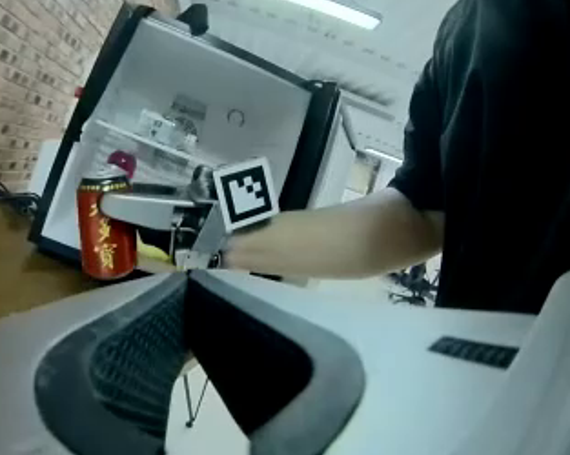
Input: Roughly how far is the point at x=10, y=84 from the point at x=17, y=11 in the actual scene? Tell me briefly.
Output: About 31.9 centimetres.
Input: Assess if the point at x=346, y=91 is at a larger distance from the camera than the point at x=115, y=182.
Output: Yep.
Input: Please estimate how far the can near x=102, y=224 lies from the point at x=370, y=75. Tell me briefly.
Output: Estimated: 395.3 centimetres.
